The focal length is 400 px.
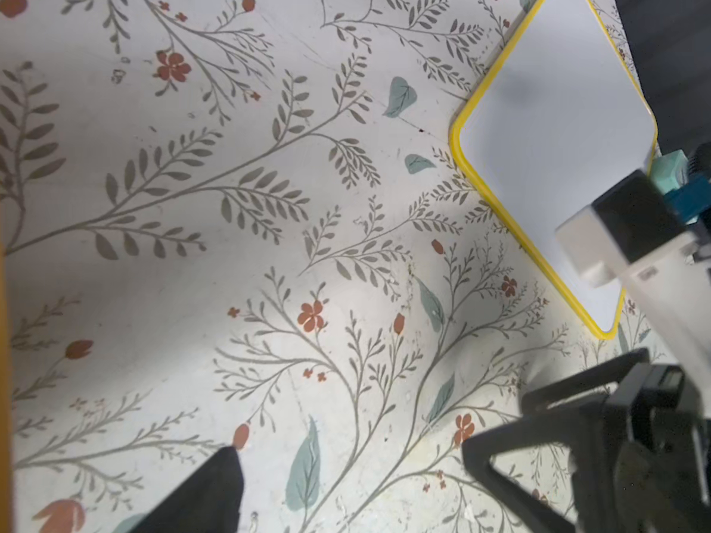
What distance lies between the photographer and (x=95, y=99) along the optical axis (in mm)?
162

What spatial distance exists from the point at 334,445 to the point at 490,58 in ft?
0.867

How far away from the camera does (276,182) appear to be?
19.0 cm

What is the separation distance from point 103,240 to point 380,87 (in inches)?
5.92

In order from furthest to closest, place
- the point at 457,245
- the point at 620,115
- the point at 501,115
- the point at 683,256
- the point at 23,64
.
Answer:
the point at 620,115
the point at 501,115
the point at 457,245
the point at 23,64
the point at 683,256

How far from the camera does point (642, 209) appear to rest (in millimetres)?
137

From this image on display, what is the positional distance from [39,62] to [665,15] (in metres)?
0.592

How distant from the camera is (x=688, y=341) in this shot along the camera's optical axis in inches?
5.27

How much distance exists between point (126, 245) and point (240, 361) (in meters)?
0.057

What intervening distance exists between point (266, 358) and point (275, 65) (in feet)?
0.420

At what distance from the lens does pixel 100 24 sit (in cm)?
16.6

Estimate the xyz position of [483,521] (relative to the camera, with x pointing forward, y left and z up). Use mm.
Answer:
(219, -71, -130)

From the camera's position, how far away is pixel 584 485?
12.8 cm

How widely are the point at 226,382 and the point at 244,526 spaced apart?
0.050 m

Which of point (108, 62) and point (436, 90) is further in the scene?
point (436, 90)

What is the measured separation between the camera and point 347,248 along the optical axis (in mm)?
202

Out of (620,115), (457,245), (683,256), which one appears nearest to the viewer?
(683,256)

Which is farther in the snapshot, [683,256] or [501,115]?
[501,115]

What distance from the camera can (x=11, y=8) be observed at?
0.507 ft

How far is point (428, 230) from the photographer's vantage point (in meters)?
0.229

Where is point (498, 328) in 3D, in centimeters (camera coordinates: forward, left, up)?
(24.5, -9.2, -3.7)

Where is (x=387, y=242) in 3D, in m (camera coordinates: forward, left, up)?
(0.214, -0.019, 0.013)

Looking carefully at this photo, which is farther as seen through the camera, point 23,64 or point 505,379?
point 505,379
